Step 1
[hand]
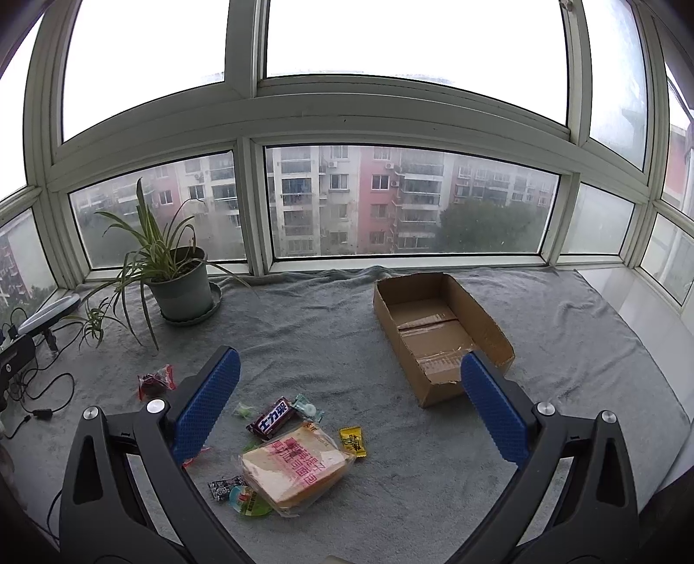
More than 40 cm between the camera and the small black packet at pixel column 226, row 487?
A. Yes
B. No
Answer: B
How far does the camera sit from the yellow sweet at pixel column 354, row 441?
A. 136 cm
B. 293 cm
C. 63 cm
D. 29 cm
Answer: D
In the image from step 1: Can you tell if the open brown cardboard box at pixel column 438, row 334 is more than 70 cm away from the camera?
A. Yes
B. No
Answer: B
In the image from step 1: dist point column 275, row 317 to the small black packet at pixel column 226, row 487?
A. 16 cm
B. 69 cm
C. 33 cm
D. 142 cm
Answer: C
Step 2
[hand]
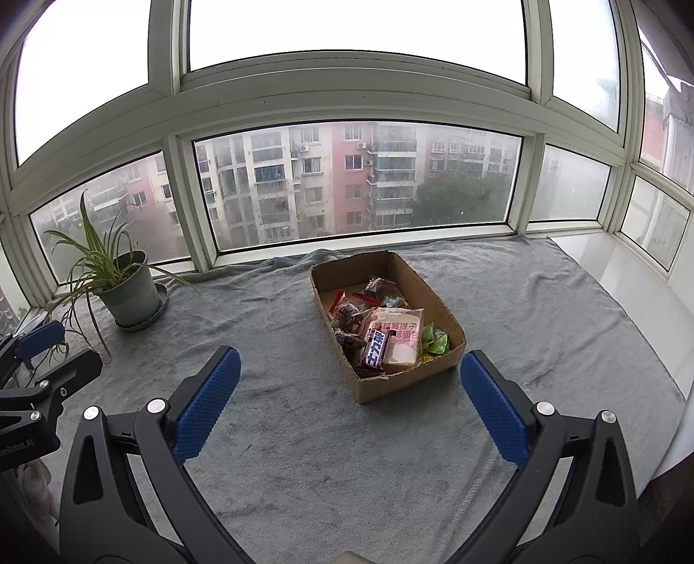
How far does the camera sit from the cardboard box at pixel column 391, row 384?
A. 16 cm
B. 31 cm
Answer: B
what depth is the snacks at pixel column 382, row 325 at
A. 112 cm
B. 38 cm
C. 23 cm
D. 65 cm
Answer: B
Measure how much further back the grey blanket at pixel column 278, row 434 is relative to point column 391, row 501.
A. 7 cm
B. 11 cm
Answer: A
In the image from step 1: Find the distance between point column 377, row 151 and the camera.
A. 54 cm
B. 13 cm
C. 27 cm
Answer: A
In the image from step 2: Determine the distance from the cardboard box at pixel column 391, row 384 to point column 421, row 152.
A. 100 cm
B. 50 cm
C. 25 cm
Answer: B
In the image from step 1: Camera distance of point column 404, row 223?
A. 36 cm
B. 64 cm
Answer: B
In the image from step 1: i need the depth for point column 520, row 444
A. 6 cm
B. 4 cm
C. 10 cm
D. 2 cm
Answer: A
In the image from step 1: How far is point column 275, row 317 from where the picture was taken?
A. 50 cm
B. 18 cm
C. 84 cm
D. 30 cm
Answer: A
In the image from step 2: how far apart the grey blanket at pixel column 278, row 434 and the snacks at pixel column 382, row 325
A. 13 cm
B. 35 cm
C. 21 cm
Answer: C
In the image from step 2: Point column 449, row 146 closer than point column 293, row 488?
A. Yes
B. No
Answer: B
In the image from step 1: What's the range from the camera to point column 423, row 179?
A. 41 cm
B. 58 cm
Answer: B
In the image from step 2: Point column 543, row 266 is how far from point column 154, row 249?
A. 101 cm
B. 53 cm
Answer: A
